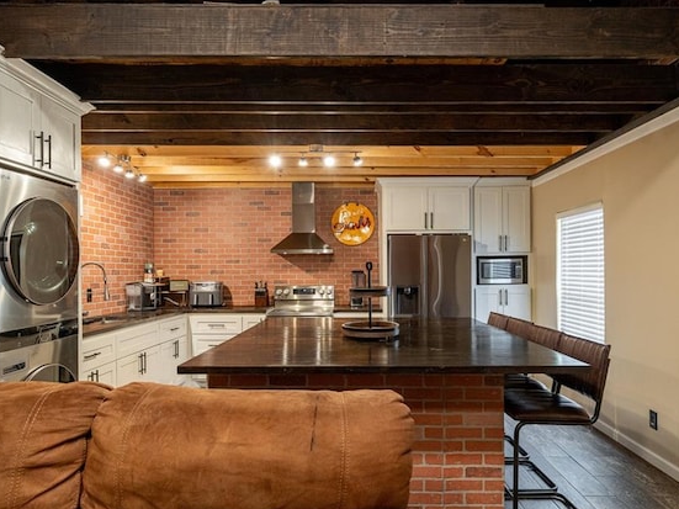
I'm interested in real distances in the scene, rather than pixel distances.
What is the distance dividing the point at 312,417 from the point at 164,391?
1.41 feet

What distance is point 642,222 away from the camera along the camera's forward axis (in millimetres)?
2905

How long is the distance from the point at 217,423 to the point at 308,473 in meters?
0.25

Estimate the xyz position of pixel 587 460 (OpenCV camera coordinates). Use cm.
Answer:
(173, 144, 287)

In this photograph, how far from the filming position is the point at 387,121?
10.1 feet

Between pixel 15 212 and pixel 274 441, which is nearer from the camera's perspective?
pixel 274 441

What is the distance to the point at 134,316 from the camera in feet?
14.1

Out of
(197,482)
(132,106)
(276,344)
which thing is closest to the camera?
(197,482)

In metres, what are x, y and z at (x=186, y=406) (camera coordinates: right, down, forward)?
(-0.39, 0.38, 1.09)

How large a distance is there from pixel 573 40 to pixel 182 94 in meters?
2.11

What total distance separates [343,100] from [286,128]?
28.2 inches

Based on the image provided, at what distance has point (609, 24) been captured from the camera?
5.94 ft

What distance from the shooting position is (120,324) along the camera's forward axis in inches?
143

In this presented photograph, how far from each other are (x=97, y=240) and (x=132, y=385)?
369 cm

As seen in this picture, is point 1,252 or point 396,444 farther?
point 1,252

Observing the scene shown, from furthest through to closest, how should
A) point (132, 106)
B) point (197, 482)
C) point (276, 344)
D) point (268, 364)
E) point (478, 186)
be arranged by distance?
point (478, 186)
point (132, 106)
point (276, 344)
point (268, 364)
point (197, 482)

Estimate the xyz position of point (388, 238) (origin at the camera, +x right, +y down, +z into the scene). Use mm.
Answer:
(576, -186, 4875)

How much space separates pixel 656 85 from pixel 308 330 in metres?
2.63

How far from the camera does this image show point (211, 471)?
39.2 inches

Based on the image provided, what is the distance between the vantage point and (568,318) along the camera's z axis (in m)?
4.08

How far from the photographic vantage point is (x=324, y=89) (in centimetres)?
254

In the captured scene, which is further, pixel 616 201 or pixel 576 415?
pixel 616 201

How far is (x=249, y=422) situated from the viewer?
1038 millimetres
